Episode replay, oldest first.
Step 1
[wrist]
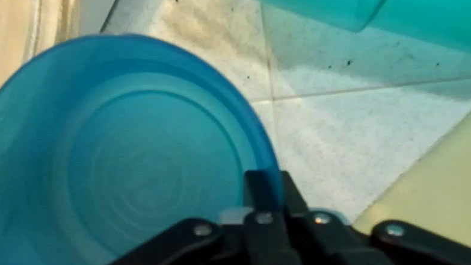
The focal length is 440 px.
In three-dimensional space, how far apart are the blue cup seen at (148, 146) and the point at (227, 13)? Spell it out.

Ten centimetres.

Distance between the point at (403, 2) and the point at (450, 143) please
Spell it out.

Nine centimetres.

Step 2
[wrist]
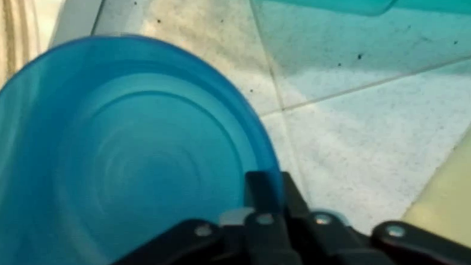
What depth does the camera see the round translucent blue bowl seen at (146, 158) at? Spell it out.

Eighteen centimetres.

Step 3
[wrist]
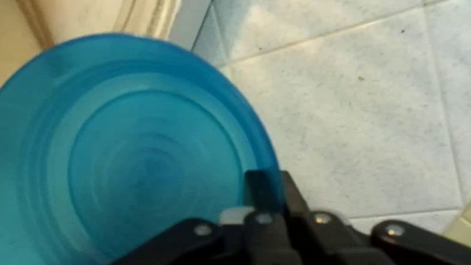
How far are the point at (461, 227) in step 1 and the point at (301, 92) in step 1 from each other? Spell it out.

Eleven centimetres.

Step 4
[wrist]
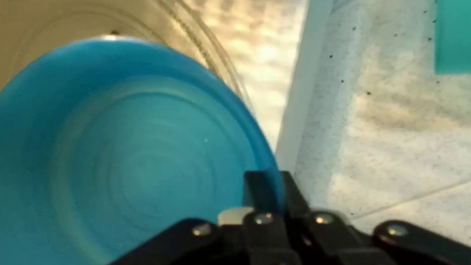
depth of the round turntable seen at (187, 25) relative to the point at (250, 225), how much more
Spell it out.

Eleven centimetres.

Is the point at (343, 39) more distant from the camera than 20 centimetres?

Yes.

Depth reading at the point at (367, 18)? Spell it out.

Twenty-four centimetres.

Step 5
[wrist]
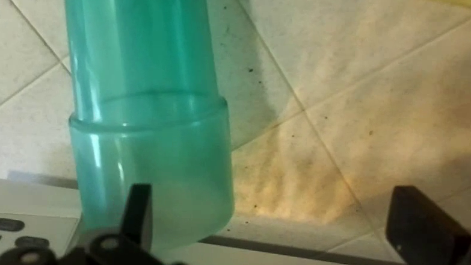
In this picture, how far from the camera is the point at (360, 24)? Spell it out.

Twenty-six centimetres.

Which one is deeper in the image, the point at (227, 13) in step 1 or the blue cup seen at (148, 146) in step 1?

The point at (227, 13) in step 1.

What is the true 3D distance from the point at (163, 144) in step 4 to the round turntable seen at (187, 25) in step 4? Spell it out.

Eight centimetres.

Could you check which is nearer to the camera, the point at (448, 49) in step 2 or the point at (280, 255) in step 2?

The point at (280, 255) in step 2.

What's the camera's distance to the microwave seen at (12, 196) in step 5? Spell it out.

Twenty-six centimetres.

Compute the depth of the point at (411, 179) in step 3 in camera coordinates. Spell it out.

Twenty-six centimetres.

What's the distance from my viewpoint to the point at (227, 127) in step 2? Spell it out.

Seventeen centimetres.

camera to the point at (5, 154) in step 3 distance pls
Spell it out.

Sixteen centimetres.

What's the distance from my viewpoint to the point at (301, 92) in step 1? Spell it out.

Twenty-four centimetres.

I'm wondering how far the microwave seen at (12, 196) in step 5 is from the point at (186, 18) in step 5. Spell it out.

Sixteen centimetres.

